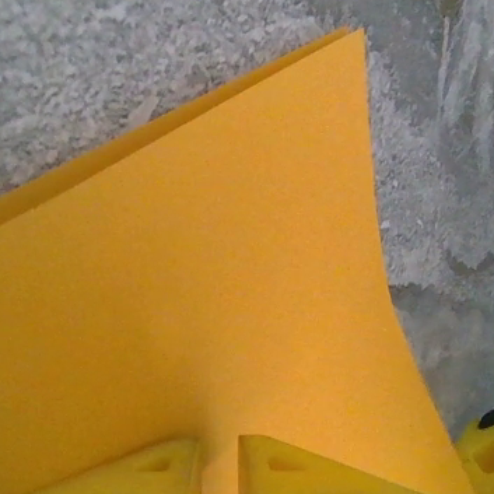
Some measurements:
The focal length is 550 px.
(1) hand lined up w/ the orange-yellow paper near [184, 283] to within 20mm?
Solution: No
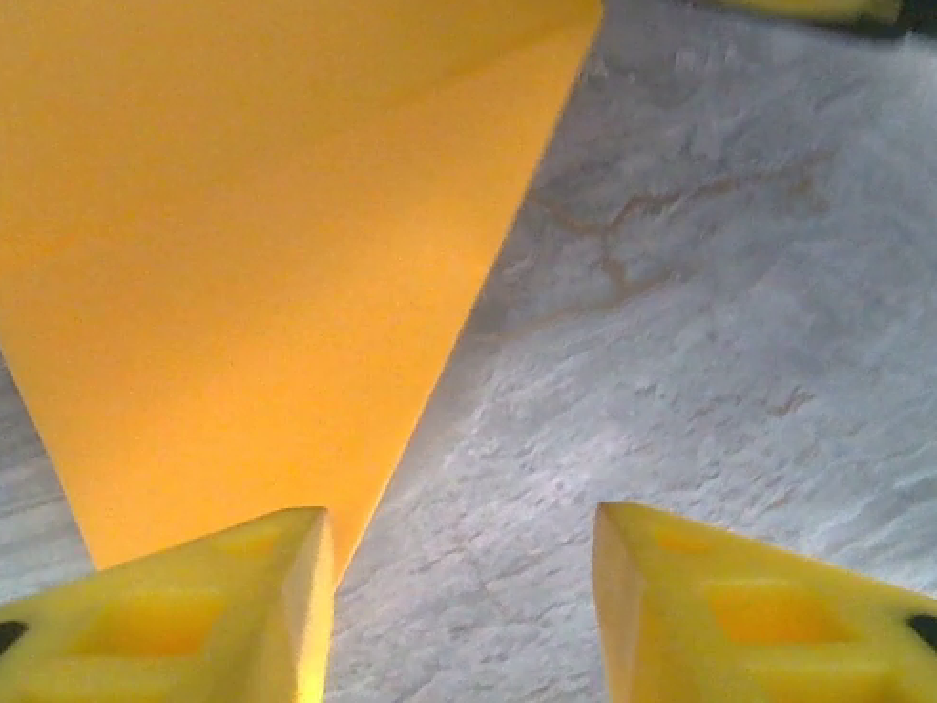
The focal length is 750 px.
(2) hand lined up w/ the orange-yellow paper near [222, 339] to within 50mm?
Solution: Yes
